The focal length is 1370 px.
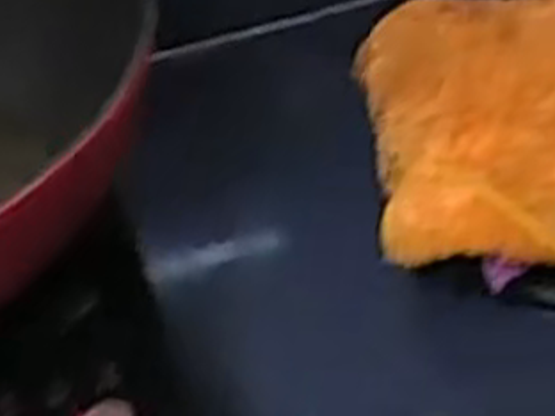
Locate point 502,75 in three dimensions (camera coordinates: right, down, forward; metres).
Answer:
(0.130, -0.077, 0.792)

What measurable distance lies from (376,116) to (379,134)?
0.01m

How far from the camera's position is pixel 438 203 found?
0.72 metres

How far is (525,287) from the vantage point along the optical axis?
735mm

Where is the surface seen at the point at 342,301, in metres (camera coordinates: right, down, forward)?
(0.054, 0.077, 1.125)

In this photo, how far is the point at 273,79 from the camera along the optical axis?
3.326 ft

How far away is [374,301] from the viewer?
1.12m

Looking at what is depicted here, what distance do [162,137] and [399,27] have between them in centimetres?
27.5

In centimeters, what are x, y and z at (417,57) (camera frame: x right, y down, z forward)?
(8.2, -8.8, 80.8)

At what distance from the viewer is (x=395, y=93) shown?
0.80 m

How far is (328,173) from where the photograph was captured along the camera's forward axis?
3.577 feet

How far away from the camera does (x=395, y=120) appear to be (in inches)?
31.29

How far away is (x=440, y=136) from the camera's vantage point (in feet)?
2.52

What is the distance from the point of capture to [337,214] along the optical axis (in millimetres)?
1108
